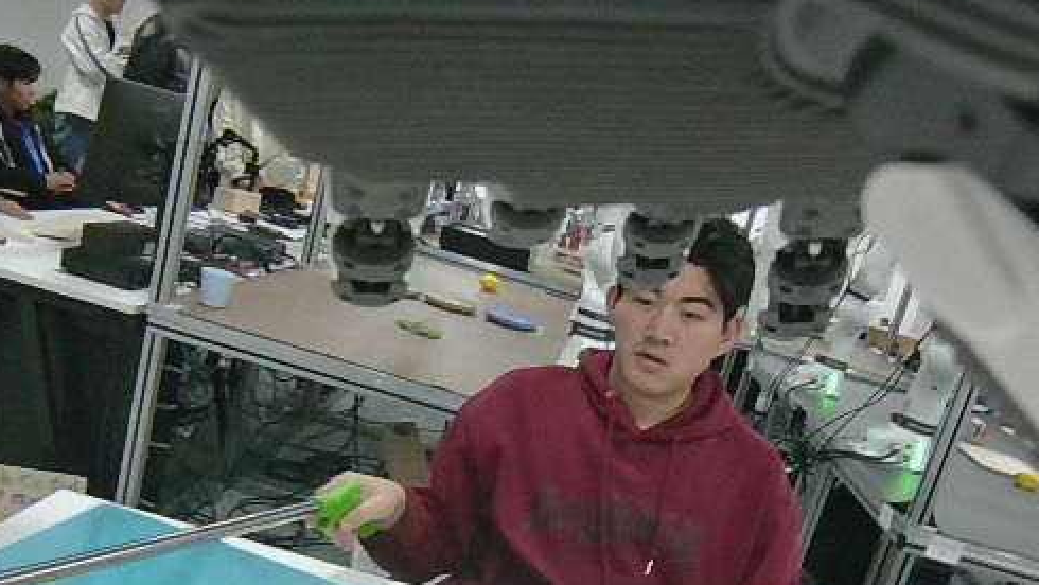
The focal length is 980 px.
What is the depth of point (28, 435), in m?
2.395
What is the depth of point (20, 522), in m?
1.059
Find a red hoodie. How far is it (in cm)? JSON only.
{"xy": [694, 545], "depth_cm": 139.4}
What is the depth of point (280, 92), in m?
0.090
